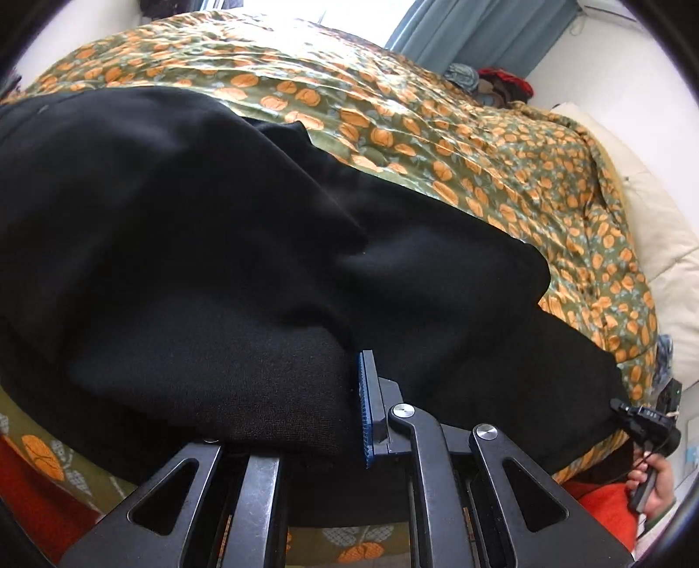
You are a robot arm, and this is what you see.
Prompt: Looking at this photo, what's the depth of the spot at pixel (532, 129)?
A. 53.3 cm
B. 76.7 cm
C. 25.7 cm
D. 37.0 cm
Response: B

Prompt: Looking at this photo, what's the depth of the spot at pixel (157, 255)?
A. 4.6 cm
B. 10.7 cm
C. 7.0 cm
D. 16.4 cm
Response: B

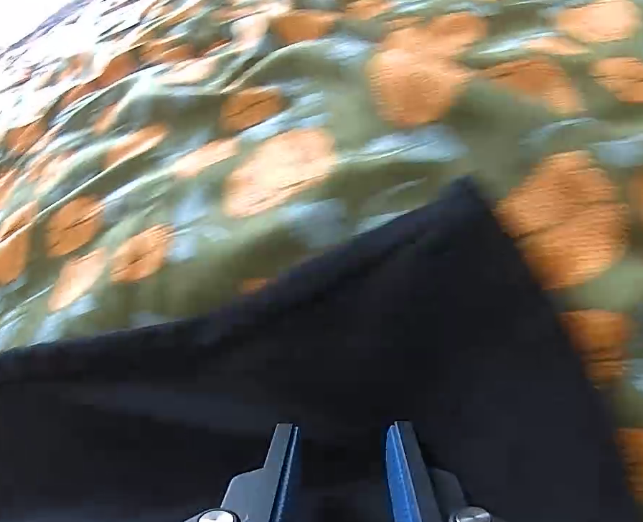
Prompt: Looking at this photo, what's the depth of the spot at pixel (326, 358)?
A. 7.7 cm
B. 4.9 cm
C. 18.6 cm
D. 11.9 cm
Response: D

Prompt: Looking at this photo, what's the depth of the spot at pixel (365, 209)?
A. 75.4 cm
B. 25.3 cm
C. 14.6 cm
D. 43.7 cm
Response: C

